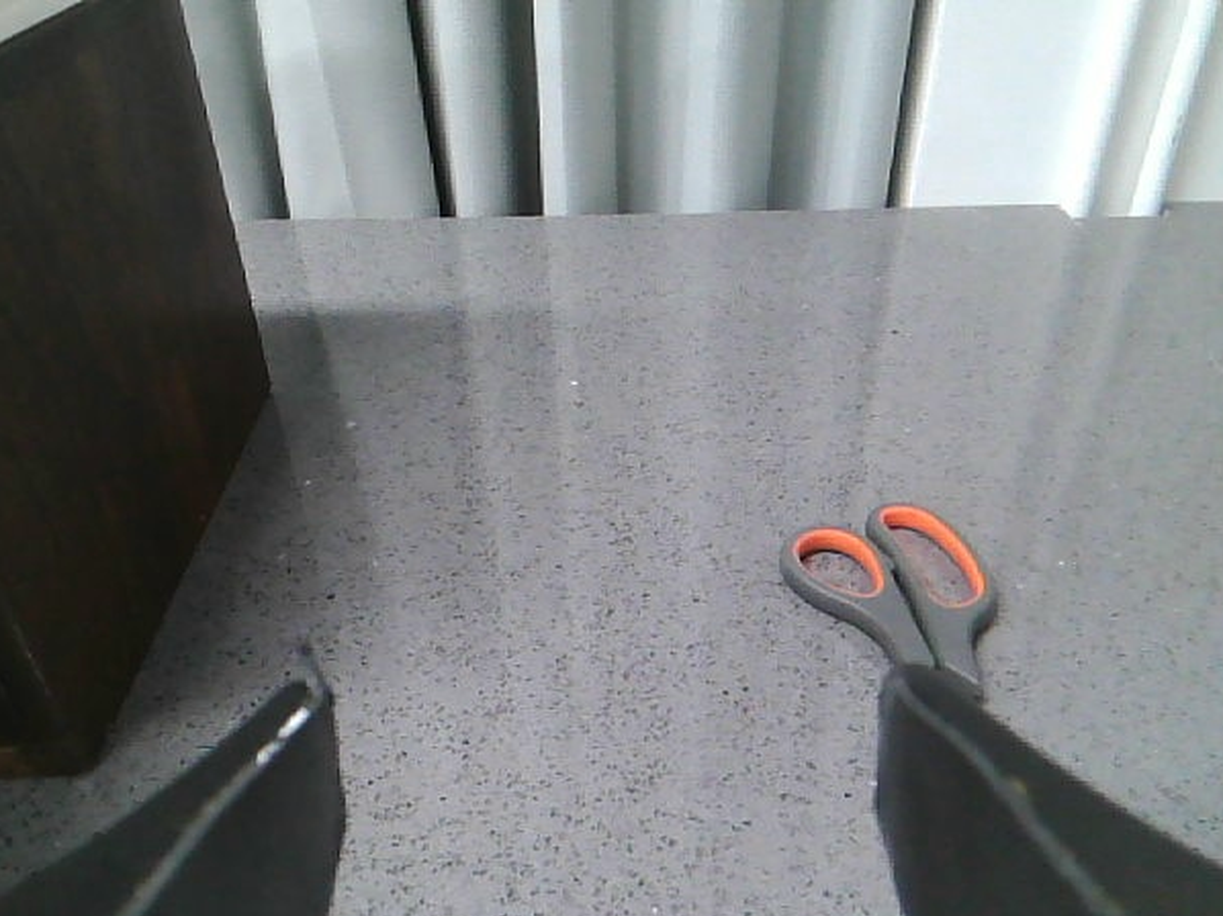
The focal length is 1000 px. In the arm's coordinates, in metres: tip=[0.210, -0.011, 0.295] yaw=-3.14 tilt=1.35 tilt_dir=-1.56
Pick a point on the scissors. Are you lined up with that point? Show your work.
Scissors: pixel (925, 628)
Where the gripper would land if lowered straight down: below the picture
Gap right in the picture ~ 0.112 m
Gap up in the picture ~ 0.195 m
Picture right, in the arm's axes = (cos(yaw), sin(yaw)) = (cos(-3.14), sin(-3.14)) = (-1.000, -0.002)
Picture up, in the arm's axes = (-sin(yaw), cos(yaw)) = (0.002, -1.000)
Move = gap right * picture right + gap up * picture up = 0.112 * (-1.000, -0.002) + 0.195 * (0.002, -1.000) = (-0.112, -0.195) m
Target = tip + move = (0.210, -0.011) + (-0.112, -0.195) = (0.098, -0.206) m
Length of the move = sqrt((-0.112)**2 + (-0.195)**2) = 0.225 m
Lined up (within 0.02 m)? 0.225 >= 0.02, so no
